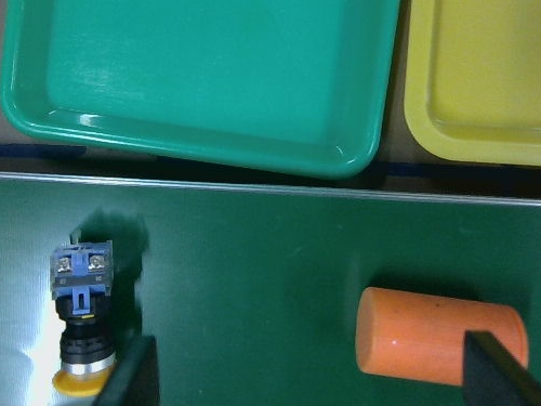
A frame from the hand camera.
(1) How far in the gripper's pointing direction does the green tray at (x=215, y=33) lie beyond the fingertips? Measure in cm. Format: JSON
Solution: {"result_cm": 20.1}
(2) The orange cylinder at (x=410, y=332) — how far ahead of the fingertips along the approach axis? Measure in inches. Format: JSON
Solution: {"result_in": 3.8}
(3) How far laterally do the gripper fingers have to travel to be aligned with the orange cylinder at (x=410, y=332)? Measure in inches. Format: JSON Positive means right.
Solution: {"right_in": 2.4}
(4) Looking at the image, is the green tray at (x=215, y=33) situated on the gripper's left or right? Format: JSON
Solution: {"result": "left"}
